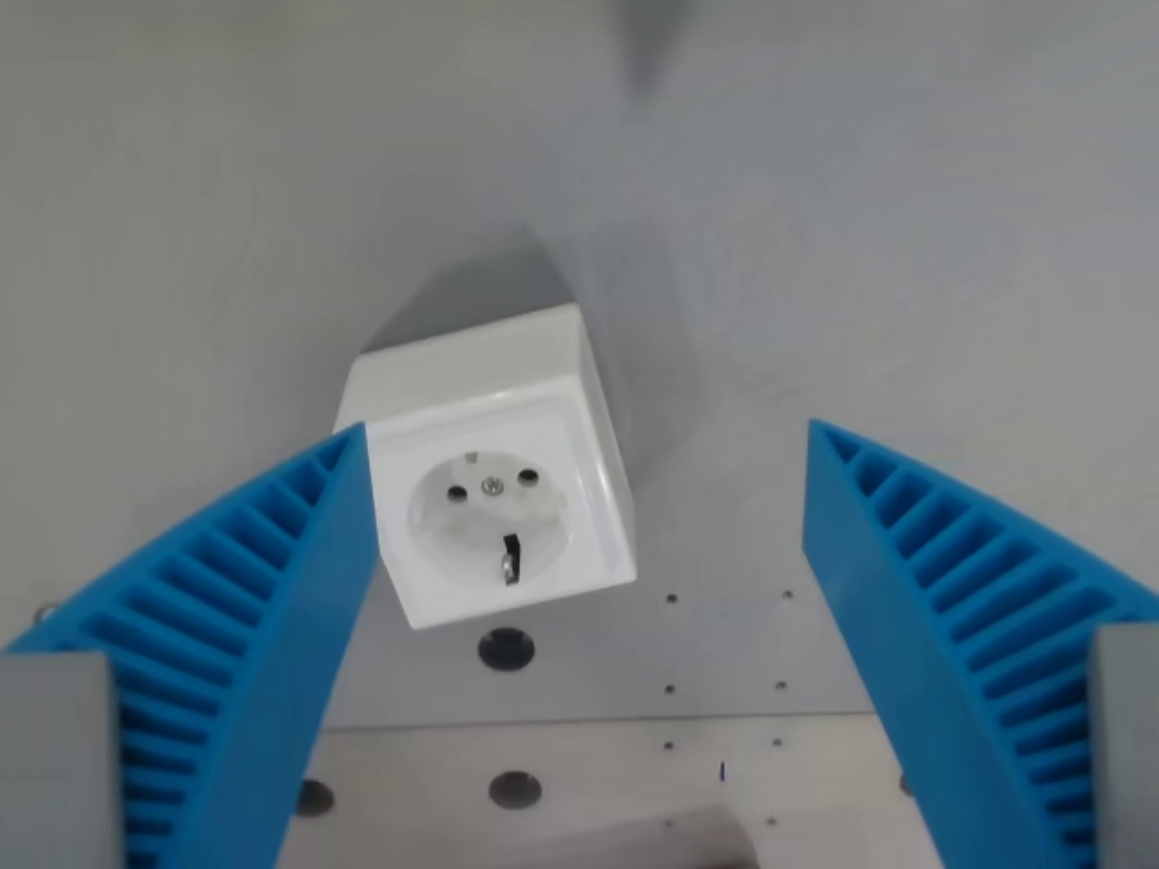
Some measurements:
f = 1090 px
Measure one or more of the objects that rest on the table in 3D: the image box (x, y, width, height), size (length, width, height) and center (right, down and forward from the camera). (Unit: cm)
1. white power socket: [337, 304, 299, 324]; [6.2, 6.0, 5.0]; [-2.1, 0.6, 28.4] cm

